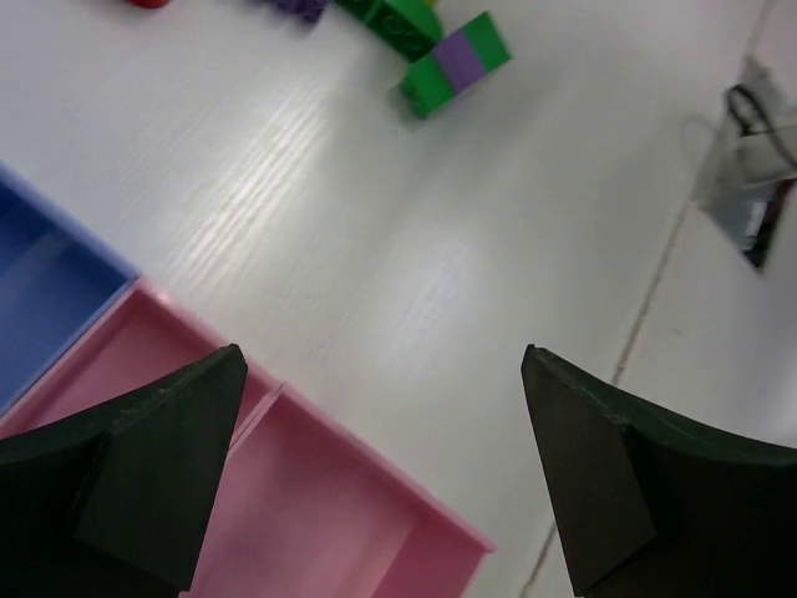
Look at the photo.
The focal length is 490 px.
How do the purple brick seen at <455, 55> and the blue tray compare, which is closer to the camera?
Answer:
the blue tray
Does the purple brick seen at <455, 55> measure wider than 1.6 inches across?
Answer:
no
